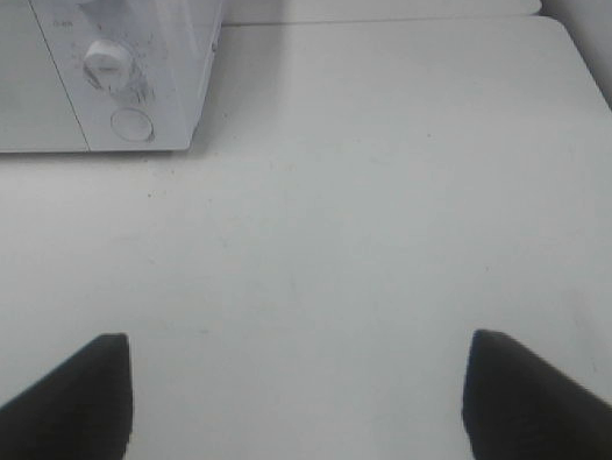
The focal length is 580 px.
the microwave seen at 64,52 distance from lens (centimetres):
46.1
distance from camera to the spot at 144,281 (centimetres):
45.7
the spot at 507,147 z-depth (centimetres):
55.2
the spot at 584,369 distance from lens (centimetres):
39.2
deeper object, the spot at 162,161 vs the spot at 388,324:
spot at 162,161
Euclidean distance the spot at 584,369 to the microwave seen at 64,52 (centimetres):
44.7
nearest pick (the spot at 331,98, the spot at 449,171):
spot at 449,171
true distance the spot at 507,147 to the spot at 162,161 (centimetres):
32.8
